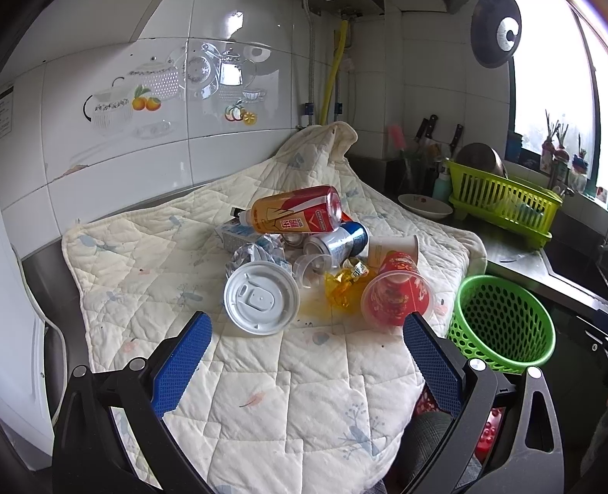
Relative to the camera, the spot at <120, 215> is deeper than the quilted cloth at <243, 382> by 12.9 centimeters.
Checking the spot at <421, 57> against the spot at <411, 225>, the farther from the camera turns out to be the spot at <421, 57>.
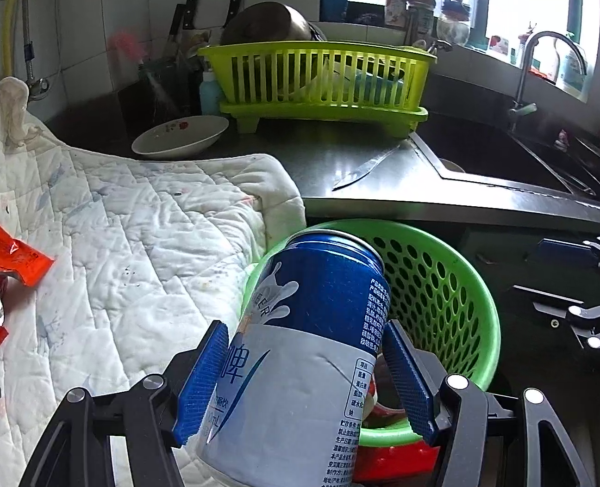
Relative to the camera, the spot at <140, 103> is deeper than the spot at <147, 305> by 34.4 centimeters.
Checking the white quilt at <128, 240> against the spot at <322, 16>, the farther from the camera turns out to be the spot at <322, 16>.
